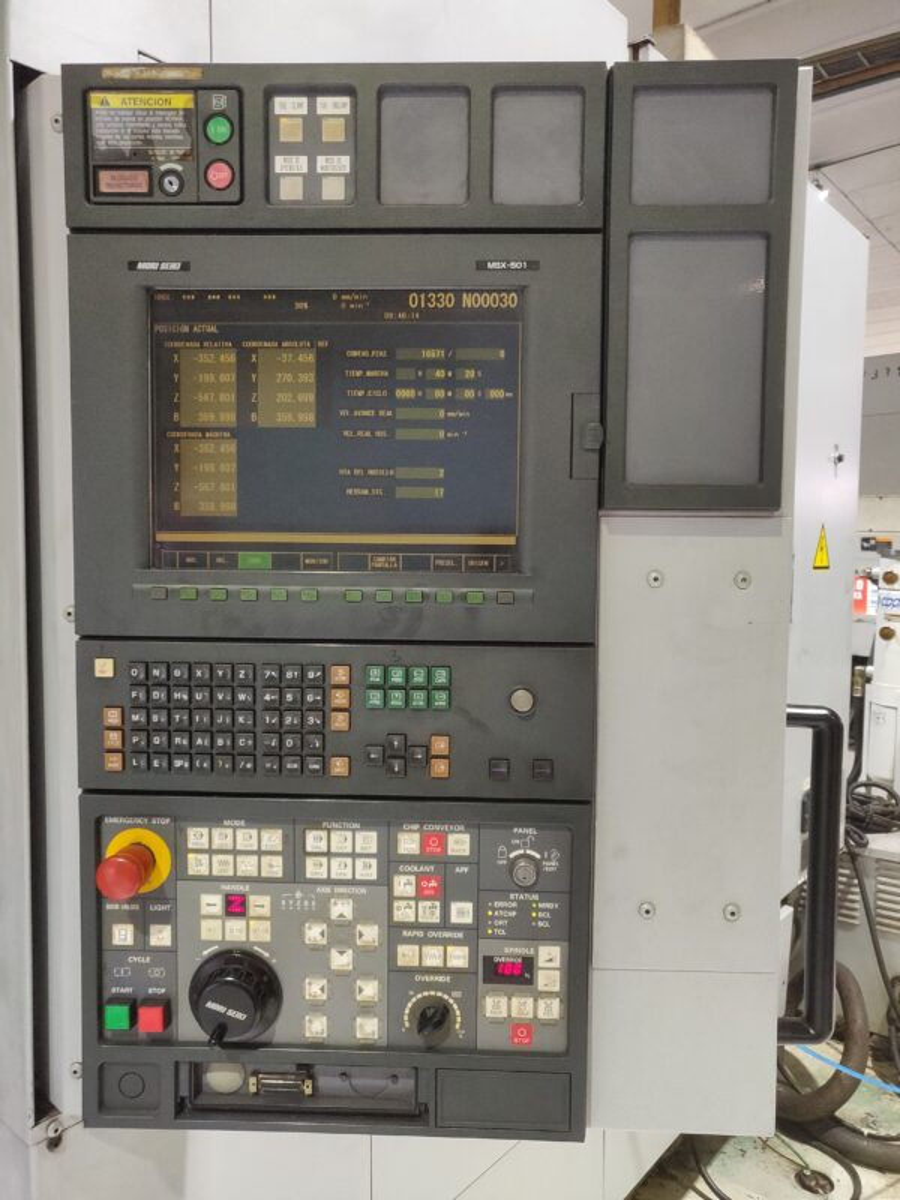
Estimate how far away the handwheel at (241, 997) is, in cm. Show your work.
Edge pixels: (235, 949), (235, 1044)
True size ≈ 7.3 cm
Size in the image = 1044 - 949 = 95 px
Focal length ≈ 870 px
Distance = focal length * true size / size in the image = 870 * 7.3 / 95 = 66.9 cm
